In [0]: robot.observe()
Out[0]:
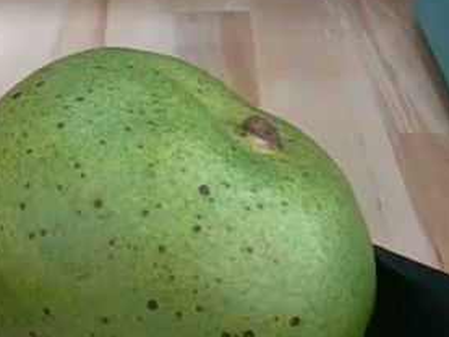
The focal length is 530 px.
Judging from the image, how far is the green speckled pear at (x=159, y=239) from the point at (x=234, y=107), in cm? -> 3.2
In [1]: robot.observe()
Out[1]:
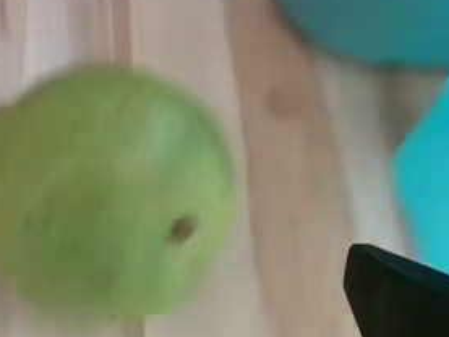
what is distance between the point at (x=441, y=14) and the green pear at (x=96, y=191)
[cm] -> 15.8
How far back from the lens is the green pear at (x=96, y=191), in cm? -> 13.9
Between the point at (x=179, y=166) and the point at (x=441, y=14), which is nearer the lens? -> point at (x=179, y=166)
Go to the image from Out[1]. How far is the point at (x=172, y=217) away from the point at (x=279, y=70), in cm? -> 12.3
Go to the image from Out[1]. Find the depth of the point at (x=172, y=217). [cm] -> 14.7
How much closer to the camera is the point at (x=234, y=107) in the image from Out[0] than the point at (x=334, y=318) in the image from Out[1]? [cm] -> 10.4
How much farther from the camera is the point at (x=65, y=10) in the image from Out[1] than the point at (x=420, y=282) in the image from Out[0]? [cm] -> 13.6
